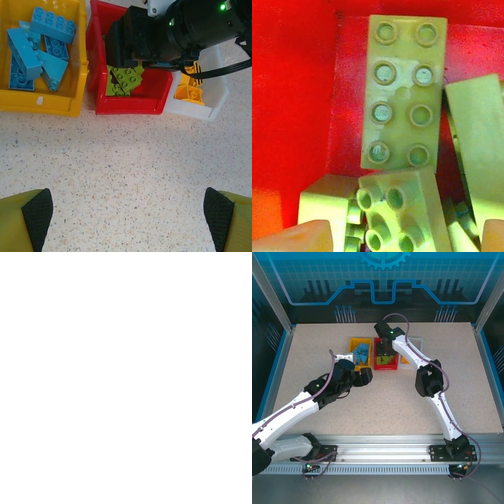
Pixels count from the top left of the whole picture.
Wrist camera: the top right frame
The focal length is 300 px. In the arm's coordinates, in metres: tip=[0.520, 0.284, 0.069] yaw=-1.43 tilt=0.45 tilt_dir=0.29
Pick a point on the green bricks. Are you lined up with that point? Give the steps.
Green bricks: pixel (402, 92)
Going straight down, the gripper lands at: (408, 223)
Offset right in the picture: about -0.002 m
Offset up in the picture: about 0.047 m
Picture right, in the arm's axes = (cos(yaw), sin(yaw)) = (cos(-1.43), sin(-1.43)) = (0.140, -0.990)
Picture up, in the arm's axes = (-sin(yaw), cos(yaw)) = (0.990, 0.140)
Move = offset right * picture right + offset up * picture up = -0.002 * (0.140, -0.990) + 0.047 * (0.990, 0.140) = (0.046, 0.009) m
Target = tip + move = (0.520, 0.284) + (0.046, 0.009) = (0.566, 0.293) m
Distance to move = sqrt(0.046^2 + 0.009^2) = 0.047 m
Lined up (within 0.02 m)? 0.047 >= 0.02, so no
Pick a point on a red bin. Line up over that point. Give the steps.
Red bin: pixel (258, 92)
Going straight down, the gripper lands at: (408, 223)
Offset right in the picture: about -0.042 m
Offset up in the picture: about 0.044 m
Picture right, in the arm's axes = (cos(yaw), sin(yaw)) = (cos(-1.43), sin(-1.43)) = (0.140, -0.990)
Picture up, in the arm's axes = (-sin(yaw), cos(yaw)) = (0.990, 0.140)
Move = offset right * picture right + offset up * picture up = -0.042 * (0.140, -0.990) + 0.044 * (0.990, 0.140) = (0.038, 0.048) m
Target = tip + move = (0.520, 0.284) + (0.038, 0.048) = (0.558, 0.332) m
Distance to move = sqrt(0.038^2 + 0.048^2) = 0.061 m
Lined up already (within 0.02 m)? 0.061 >= 0.02, so no
